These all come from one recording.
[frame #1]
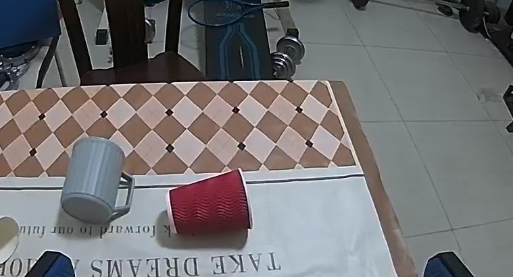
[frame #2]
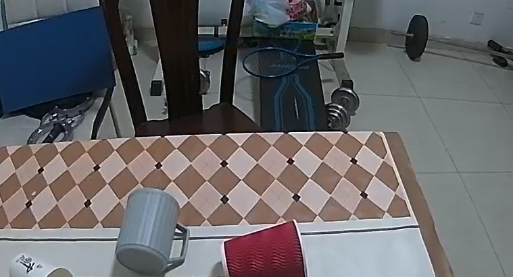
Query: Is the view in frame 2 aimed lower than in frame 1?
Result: no
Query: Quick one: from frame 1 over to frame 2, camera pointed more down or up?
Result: up
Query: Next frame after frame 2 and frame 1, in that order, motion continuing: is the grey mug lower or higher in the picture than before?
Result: higher
